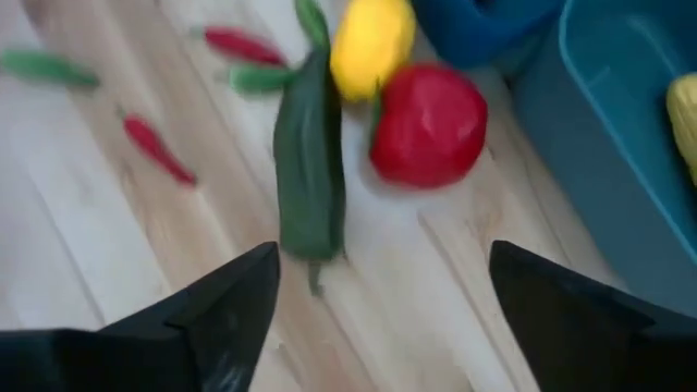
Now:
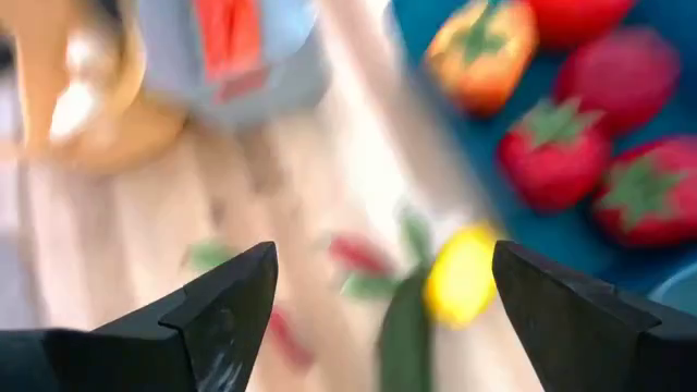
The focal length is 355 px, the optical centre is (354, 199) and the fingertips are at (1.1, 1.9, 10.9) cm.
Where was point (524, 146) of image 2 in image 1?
out of view
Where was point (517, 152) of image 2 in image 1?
out of view
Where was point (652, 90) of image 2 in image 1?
out of view
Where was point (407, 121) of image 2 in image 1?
out of view
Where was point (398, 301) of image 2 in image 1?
[294, 88]
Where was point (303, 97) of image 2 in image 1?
out of view
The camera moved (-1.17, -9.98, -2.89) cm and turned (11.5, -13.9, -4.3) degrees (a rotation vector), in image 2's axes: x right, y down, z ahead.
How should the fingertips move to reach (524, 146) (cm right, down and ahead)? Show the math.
In image 1: out of view, so can't triangulate
Depth by eye ~ 22.7 cm
Right of the camera = (x - centre x) * depth / focal length = (524 - 354) * 22.7 / 355 = 10.9 cm
Down from the camera = (y - centre y) * depth / focal length = (146 - 199) * 22.7 / 355 = -3.4 cm
Offset = (right, down, depth) - fingertips = (10.9, -3.4, 22.7) - (1.1, 1.9, 10.9) = (9.8, -5.3, 11.8) cm
Is that point where the fingertips would close? no
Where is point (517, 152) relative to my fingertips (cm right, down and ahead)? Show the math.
In image 1: out of view, so can't triangulate
Depth by eye ~ 22.8 cm
Right of the camera = (x - centre x) * depth / focal length = (517 - 354) * 22.8 / 355 = 10.5 cm
Down from the camera = (y - centre y) * depth / focal length = (152 - 199) * 22.8 / 355 = -3.0 cm
Offset = (right, down, depth) - fingertips = (10.5, -3.0, 22.8) - (1.1, 1.9, 10.9) = (9.4, -4.9, 11.9) cm
Is that point where the fingertips would close? no
